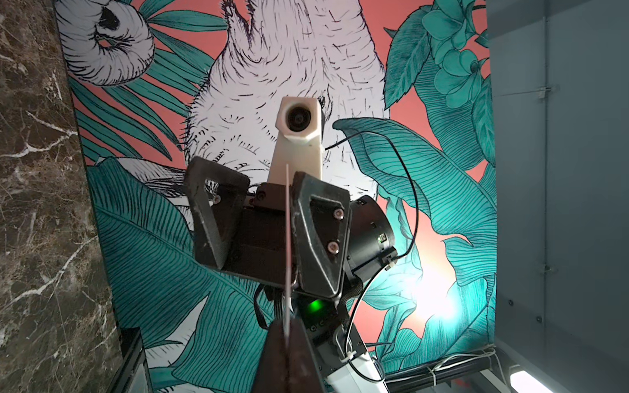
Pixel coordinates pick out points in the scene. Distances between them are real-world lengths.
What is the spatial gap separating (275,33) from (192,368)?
750 mm

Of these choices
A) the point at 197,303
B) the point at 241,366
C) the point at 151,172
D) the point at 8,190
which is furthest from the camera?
the point at 241,366

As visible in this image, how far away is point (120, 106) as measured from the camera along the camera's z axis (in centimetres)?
51.7

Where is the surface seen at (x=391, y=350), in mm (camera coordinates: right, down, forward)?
(200, 381, 801)

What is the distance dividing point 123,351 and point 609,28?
273.1 cm

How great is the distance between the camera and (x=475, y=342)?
87.4 cm

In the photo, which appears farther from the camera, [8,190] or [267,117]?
[267,117]

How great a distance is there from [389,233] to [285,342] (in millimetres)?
214

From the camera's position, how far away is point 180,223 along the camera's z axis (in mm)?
588

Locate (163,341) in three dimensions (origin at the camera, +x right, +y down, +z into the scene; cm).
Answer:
(-35.0, 31.1, 62.4)

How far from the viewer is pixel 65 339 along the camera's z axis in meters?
0.36

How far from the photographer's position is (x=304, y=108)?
0.748ft

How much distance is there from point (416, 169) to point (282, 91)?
1.244 feet

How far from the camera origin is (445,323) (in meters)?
0.83

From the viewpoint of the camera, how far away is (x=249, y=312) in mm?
670

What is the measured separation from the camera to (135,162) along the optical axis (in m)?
0.54

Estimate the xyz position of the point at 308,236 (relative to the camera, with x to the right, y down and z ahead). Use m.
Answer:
(-0.004, 0.019, 0.146)

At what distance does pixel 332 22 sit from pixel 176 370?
838 mm

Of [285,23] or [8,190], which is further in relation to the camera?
[285,23]

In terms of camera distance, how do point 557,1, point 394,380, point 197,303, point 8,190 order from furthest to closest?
point 557,1
point 394,380
point 197,303
point 8,190

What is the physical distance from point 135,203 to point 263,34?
0.44m

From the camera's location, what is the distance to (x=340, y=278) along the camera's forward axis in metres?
0.18

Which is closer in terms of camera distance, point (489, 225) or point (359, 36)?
point (359, 36)
